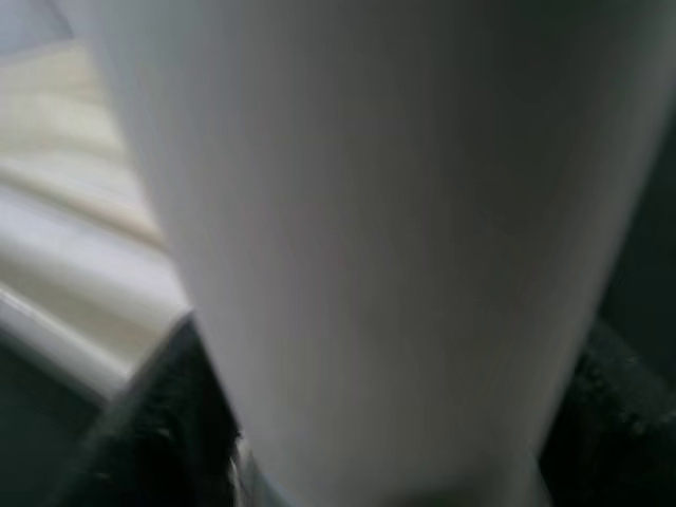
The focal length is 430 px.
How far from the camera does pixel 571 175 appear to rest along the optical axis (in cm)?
6.8

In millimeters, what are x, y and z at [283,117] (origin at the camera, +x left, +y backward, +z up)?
(6, -47, 15)

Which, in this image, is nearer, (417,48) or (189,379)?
(417,48)

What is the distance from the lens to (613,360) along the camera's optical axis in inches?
2.48

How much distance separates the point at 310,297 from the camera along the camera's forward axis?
5.4 cm

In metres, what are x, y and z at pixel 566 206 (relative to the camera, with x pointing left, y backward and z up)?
(-0.034, -0.064, 0.007)

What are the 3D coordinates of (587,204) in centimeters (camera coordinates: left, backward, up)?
(-4.3, -7.5, 0.9)

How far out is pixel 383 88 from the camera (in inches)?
1.67

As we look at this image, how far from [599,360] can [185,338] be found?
0.204 feet

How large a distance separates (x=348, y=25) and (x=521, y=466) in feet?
0.206

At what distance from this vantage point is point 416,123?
1.70 inches

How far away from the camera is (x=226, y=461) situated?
0.070m

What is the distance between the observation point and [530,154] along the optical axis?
47 millimetres

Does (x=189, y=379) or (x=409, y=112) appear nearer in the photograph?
(x=409, y=112)

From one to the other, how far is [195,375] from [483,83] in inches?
2.13

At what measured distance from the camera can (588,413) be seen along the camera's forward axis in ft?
0.201

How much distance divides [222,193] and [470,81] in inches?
1.25

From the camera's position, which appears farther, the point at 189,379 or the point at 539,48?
the point at 189,379

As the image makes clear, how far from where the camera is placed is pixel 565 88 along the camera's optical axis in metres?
0.047

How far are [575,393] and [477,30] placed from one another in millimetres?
51
